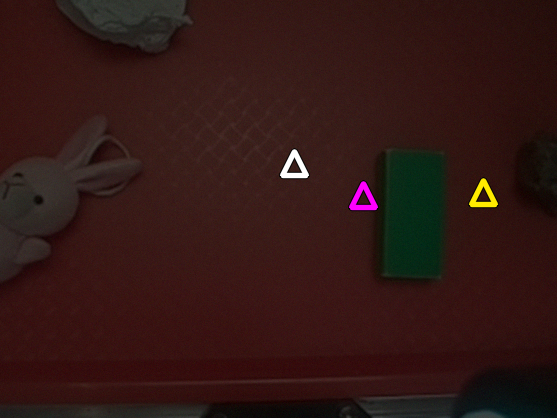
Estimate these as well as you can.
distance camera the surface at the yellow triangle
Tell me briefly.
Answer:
Depth: 12.0 inches.
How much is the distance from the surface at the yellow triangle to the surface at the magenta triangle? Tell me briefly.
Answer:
2.5 inches or so.
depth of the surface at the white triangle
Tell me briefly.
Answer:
I'd estimate 11.7 inches.
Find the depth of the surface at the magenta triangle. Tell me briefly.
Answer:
That's 11.7 inches.
